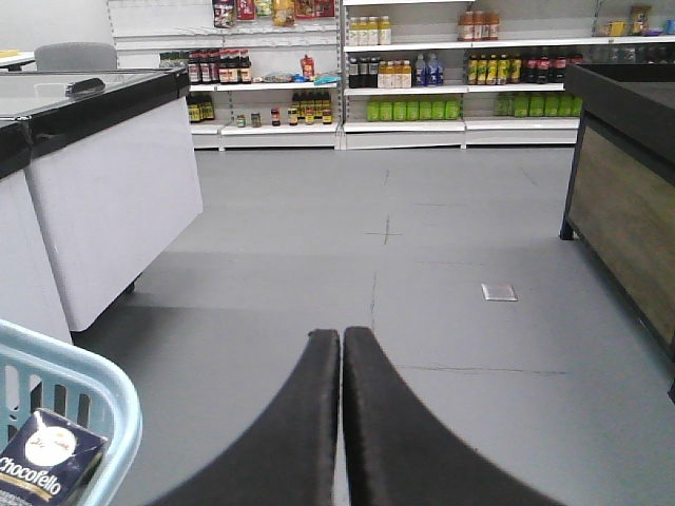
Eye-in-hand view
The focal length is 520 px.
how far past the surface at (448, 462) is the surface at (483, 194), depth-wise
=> 2.9 m
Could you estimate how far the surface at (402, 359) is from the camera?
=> 1.6 m
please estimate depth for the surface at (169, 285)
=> 2.1 m
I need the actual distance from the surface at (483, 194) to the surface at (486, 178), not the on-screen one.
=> 0.3 m
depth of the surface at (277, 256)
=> 2.3 m
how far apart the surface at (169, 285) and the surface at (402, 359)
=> 1.0 m
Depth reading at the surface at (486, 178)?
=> 3.2 m
